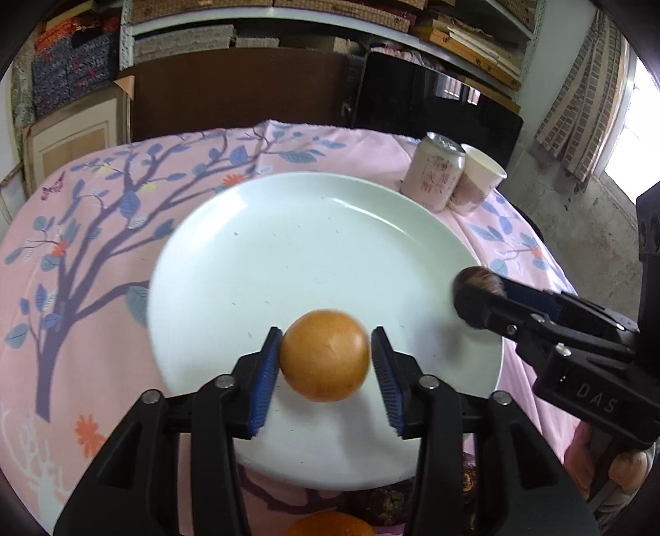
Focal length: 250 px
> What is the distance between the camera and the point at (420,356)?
16.7cm
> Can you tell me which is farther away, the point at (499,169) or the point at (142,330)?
the point at (499,169)
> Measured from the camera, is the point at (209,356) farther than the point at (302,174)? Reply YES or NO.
NO
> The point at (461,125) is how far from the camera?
90.3cm
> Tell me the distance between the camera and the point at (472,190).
27.9cm
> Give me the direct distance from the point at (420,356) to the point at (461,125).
117.8cm
